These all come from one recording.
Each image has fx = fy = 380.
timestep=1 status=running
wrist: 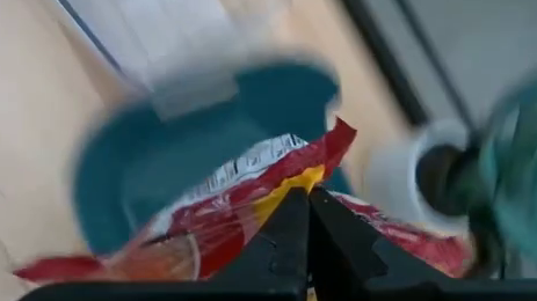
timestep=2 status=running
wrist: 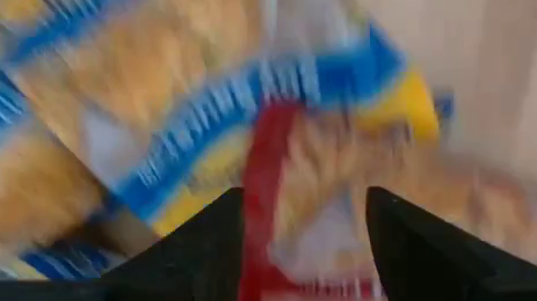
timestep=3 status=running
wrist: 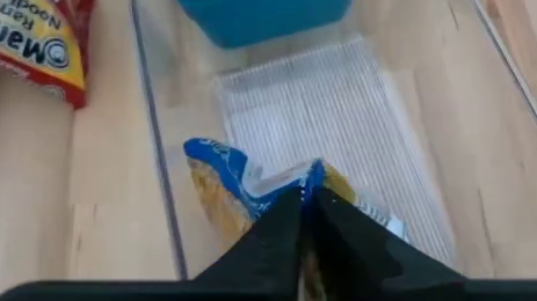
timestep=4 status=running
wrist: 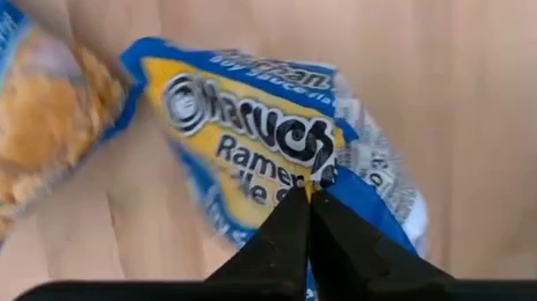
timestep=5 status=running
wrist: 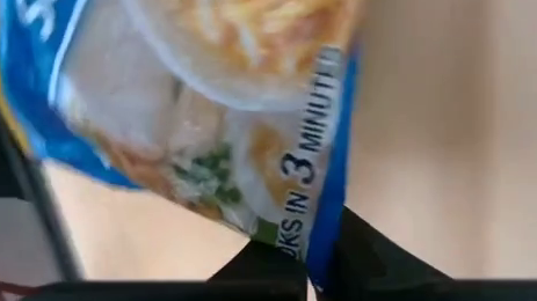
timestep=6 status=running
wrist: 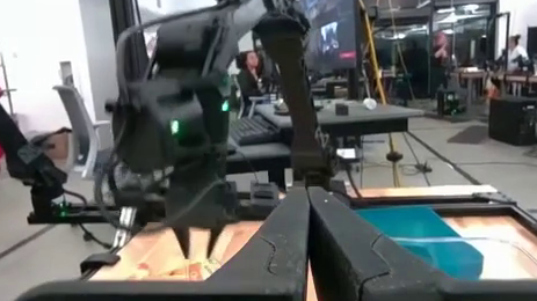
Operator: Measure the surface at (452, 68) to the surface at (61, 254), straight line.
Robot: 195.6 inches
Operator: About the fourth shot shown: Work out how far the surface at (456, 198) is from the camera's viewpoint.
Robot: 7.5 inches
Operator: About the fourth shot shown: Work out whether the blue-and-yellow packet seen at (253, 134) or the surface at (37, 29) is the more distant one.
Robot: the surface at (37, 29)
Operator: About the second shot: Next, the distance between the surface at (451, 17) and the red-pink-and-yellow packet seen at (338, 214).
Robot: 3.5 inches
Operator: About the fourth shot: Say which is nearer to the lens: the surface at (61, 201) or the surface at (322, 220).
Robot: the surface at (322, 220)
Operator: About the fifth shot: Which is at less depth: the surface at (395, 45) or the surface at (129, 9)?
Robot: the surface at (129, 9)
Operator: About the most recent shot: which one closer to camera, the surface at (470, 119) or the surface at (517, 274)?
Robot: the surface at (517, 274)
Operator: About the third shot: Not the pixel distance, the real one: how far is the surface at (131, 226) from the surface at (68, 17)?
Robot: 6.1 inches
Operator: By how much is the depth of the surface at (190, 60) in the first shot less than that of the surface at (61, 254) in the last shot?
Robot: 83.7 inches
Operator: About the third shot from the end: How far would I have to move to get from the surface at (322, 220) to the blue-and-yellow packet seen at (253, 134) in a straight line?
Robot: 1.8 inches
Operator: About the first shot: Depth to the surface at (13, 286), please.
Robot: 10.8 inches
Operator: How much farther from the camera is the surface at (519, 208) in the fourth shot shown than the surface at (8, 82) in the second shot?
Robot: 2.1 inches
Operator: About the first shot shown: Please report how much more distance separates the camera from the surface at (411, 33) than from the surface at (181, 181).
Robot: 49.8 inches
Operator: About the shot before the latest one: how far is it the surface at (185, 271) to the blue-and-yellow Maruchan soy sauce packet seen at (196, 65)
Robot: 4.8 inches
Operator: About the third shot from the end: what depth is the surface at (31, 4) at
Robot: 7.1 inches
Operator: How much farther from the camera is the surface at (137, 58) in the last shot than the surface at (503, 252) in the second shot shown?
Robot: 26.1 inches
